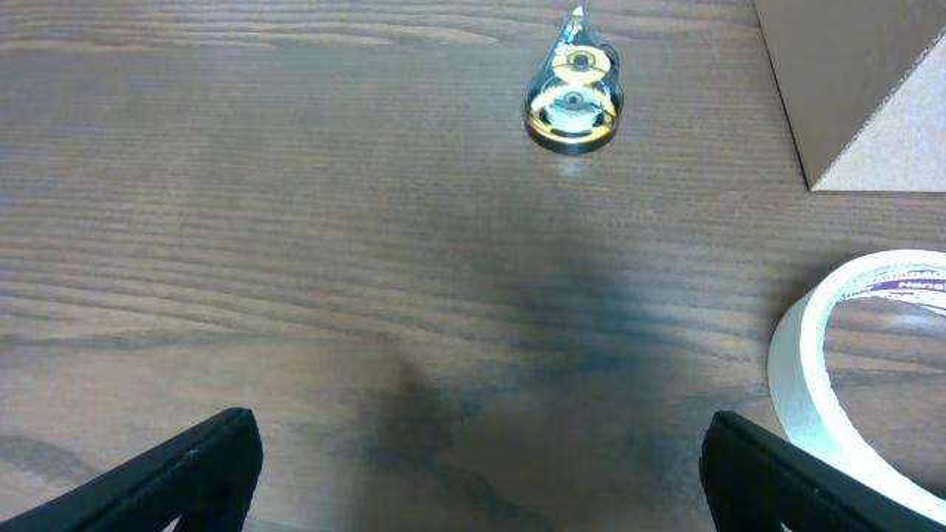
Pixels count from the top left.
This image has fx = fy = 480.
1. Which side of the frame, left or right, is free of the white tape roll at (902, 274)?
Left.
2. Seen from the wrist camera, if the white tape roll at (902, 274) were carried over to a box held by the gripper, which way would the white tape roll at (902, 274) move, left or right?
Left.
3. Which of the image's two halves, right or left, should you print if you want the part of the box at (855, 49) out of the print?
Left.
